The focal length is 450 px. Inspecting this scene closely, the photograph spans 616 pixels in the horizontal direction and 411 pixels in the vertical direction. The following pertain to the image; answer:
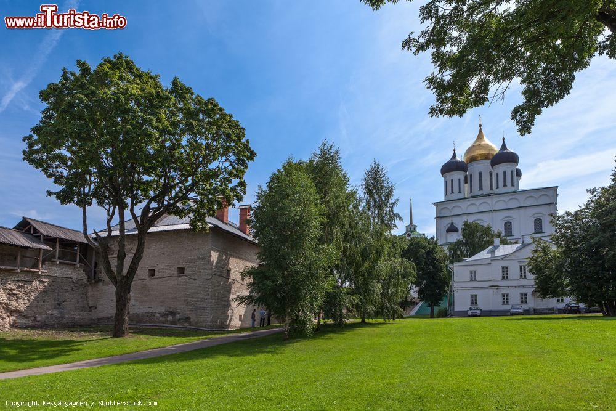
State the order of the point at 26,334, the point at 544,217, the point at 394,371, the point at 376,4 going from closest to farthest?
1. the point at 376,4
2. the point at 394,371
3. the point at 26,334
4. the point at 544,217

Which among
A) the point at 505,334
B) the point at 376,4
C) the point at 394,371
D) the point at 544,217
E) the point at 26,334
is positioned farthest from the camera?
the point at 544,217

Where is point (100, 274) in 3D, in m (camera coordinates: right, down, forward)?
(-13.57, 4.50, 29.59)

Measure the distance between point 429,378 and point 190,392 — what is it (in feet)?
16.8

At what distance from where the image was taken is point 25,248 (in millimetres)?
25094

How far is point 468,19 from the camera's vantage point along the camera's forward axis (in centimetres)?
812

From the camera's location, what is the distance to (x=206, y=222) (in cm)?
2470

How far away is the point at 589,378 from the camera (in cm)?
945

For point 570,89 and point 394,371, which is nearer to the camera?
point 570,89

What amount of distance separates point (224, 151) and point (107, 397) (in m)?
14.7

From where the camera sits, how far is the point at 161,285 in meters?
27.4

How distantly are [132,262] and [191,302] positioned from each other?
616cm

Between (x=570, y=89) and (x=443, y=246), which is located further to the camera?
(x=443, y=246)

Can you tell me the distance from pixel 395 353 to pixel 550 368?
4425mm

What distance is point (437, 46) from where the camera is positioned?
8.45 metres

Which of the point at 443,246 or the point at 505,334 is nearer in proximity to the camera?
the point at 505,334

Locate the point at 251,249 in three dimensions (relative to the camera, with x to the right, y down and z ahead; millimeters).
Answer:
(-3924, 3054, 31234)

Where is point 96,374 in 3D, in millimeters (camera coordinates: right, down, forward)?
(-5260, 4211, 11273)

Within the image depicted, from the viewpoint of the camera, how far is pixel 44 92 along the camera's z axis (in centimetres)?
1933

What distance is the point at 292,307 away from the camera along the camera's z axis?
1847cm

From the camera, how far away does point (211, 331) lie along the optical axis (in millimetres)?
24875

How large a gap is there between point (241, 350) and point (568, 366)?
989cm

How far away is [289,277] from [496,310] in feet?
111
